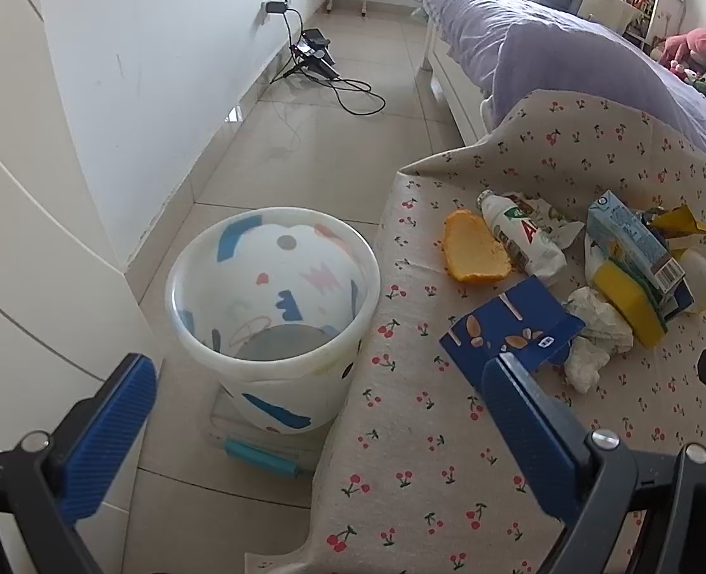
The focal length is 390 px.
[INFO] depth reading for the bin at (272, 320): 50.5 centimetres
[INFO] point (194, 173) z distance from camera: 82.6 centimetres
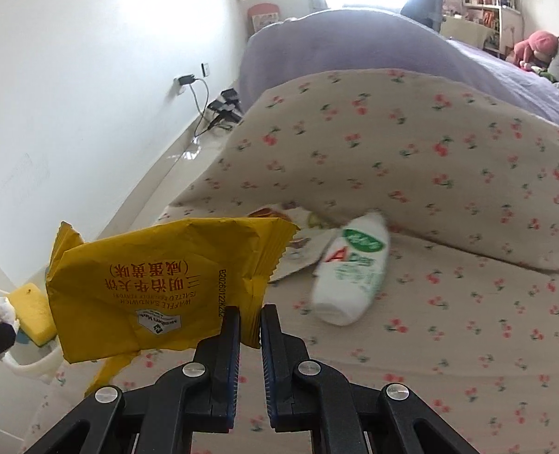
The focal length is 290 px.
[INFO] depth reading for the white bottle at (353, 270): 21.8 centimetres
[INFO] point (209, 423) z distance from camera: 6.0 centimetres
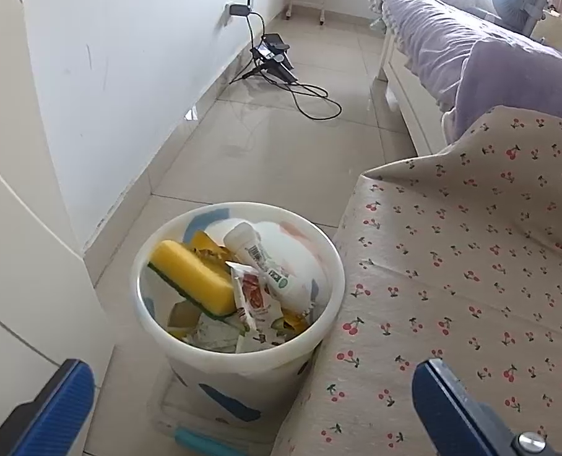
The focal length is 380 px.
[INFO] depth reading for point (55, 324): 36.5 centimetres
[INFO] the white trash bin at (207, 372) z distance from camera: 27.7 centimetres
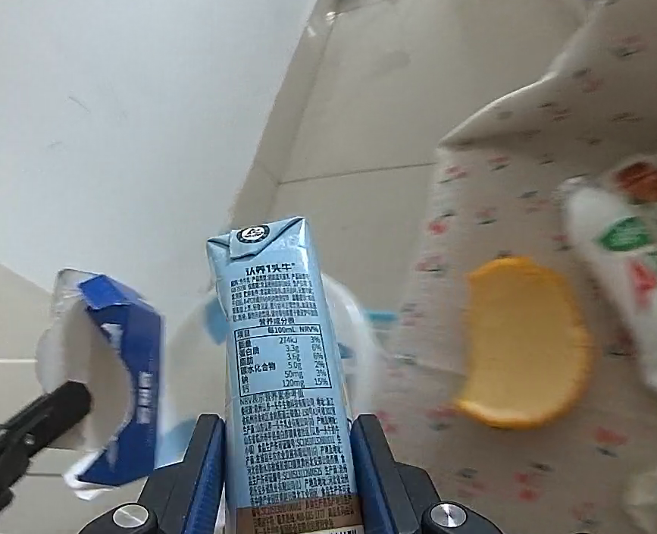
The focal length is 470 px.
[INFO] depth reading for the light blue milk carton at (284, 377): 11.2 centimetres
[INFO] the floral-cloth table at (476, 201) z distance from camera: 27.1 centimetres
